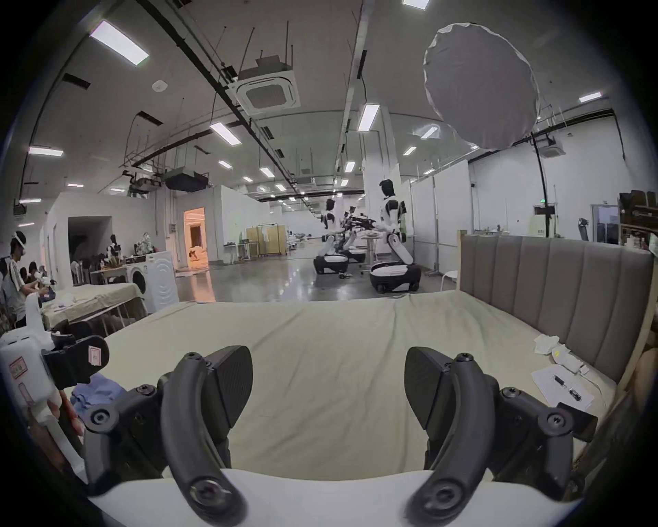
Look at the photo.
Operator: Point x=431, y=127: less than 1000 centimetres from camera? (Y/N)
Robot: Y
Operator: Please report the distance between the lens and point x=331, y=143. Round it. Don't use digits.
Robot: Seven hundred twenty-three centimetres
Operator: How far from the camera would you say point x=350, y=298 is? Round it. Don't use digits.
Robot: Two hundred fifty-three centimetres
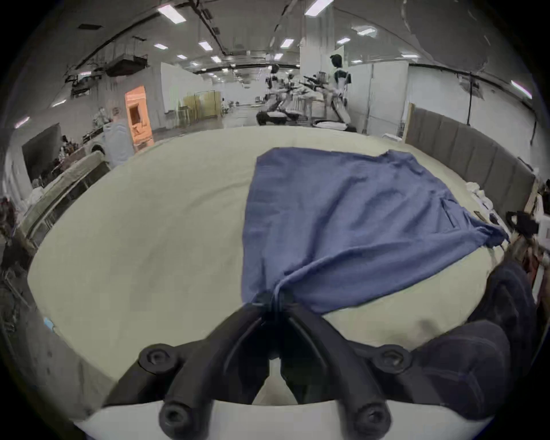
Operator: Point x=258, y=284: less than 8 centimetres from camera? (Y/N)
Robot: N
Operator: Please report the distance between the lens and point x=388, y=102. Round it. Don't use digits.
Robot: One hundred ninety-one centimetres
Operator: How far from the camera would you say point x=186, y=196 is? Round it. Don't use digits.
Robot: Twenty-seven centimetres
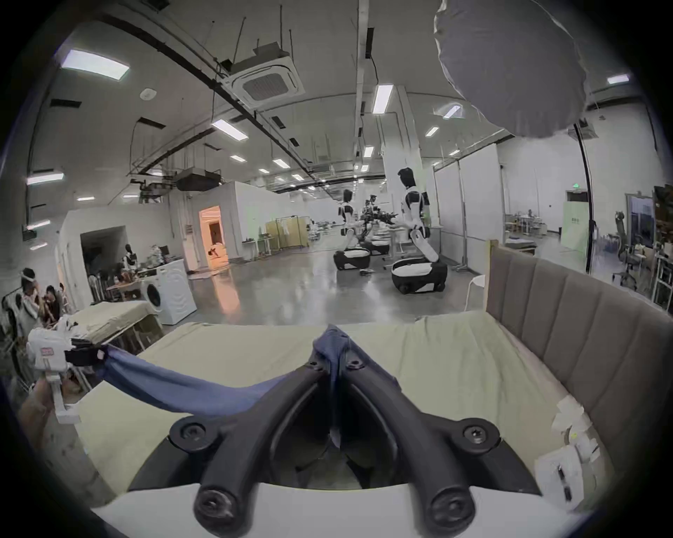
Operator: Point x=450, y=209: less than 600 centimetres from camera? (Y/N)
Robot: Y
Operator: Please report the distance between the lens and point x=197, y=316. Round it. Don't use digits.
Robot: Two hundred fifty-one centimetres
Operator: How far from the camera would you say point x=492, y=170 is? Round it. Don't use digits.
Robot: One hundred sixty-nine centimetres
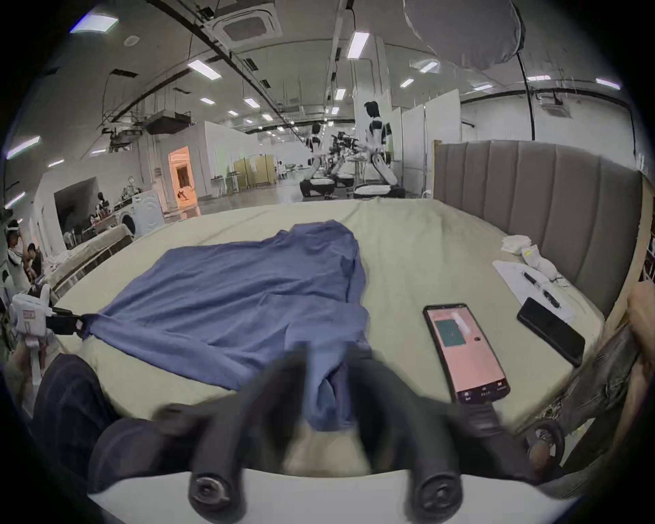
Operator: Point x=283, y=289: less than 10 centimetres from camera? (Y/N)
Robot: N
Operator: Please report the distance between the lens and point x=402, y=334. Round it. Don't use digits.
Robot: Twenty-four centimetres
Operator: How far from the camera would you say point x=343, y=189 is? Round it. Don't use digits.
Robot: Four hundred twenty-three centimetres
